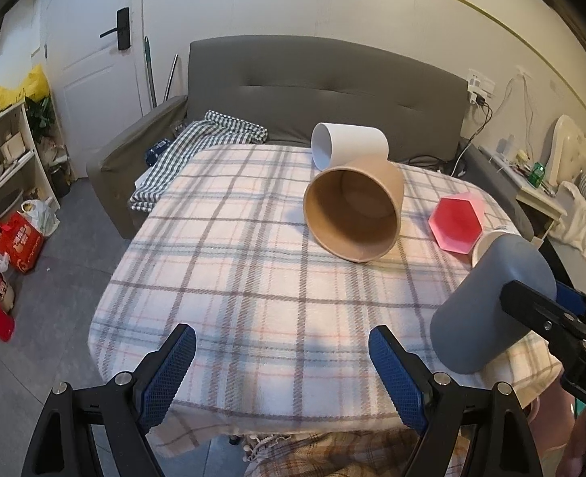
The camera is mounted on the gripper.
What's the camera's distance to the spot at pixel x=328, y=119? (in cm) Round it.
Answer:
Roughly 88 centimeters.
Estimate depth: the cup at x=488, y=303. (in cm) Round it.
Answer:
The camera is 12 centimeters from the cup at x=488, y=303.
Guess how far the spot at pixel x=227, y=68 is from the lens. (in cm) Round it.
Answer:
Maybe 79 centimeters.
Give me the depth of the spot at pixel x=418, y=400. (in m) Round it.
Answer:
0.06 meters.
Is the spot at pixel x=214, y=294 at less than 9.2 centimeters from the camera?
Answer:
No
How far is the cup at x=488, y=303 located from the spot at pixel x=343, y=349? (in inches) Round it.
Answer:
4 inches or so.
